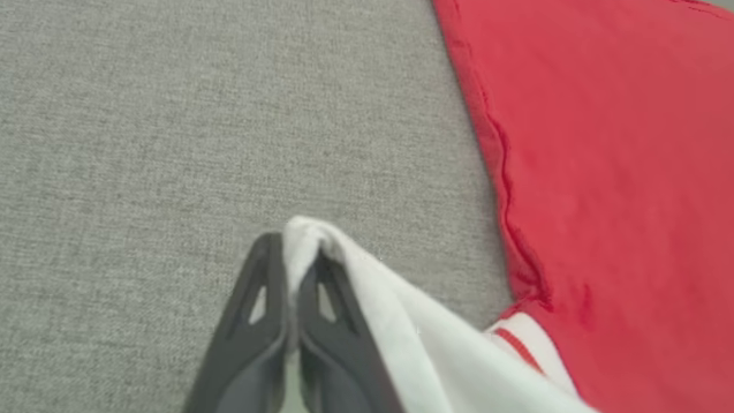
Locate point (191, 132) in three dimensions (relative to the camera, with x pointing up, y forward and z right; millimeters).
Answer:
(25, 180, -58)

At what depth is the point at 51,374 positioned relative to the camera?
12.1 cm

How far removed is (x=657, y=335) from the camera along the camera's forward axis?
0.176 meters

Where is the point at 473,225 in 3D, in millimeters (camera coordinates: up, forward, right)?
(-6, 189, 33)

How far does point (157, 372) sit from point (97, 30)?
0.140 metres

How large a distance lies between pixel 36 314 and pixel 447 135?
0.495 feet

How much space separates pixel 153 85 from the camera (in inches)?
7.48

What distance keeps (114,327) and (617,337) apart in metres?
0.139

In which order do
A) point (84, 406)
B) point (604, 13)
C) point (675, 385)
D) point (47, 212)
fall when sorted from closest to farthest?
1. point (84, 406)
2. point (47, 212)
3. point (675, 385)
4. point (604, 13)

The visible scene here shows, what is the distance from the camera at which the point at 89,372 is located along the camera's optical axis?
0.124 metres

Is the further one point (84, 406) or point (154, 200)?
point (154, 200)

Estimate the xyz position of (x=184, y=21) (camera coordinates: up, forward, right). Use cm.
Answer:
(7.6, 22.0, -7.4)

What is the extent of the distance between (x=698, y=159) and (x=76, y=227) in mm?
234

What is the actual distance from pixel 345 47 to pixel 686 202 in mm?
140

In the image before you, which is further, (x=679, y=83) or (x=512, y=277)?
(x=679, y=83)

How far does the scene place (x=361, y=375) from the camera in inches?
2.88

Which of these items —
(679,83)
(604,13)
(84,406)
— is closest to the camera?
(84,406)

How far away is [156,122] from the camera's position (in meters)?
0.178

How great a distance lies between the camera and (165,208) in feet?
0.520

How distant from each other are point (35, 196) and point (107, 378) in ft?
0.197

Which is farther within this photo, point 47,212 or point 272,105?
point 272,105

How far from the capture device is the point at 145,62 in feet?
0.647

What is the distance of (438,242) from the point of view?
180 mm
